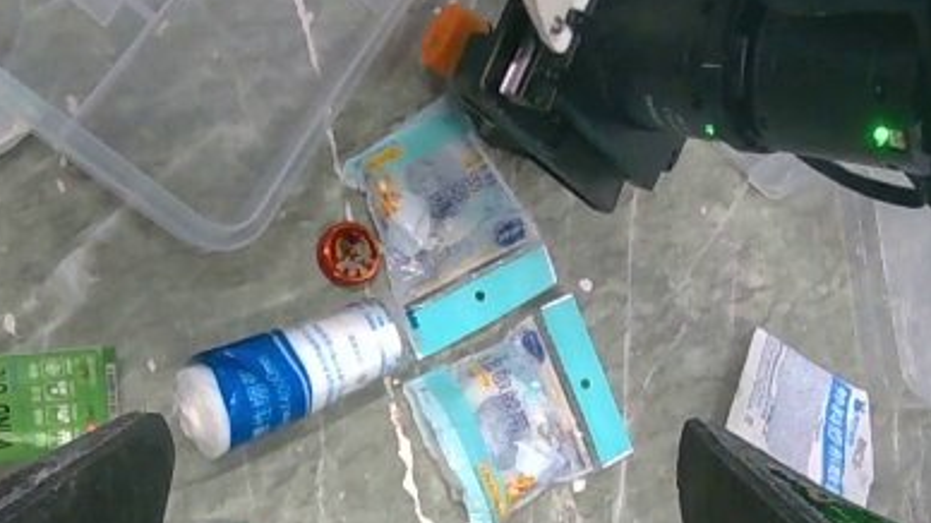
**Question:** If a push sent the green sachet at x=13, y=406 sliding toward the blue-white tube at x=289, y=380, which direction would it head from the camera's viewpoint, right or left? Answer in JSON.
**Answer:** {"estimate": "right"}

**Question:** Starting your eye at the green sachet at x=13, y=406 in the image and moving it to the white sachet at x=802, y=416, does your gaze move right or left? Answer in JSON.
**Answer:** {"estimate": "right"}

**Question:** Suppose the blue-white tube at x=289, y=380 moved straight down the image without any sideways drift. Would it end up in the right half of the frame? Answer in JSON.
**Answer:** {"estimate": "no"}

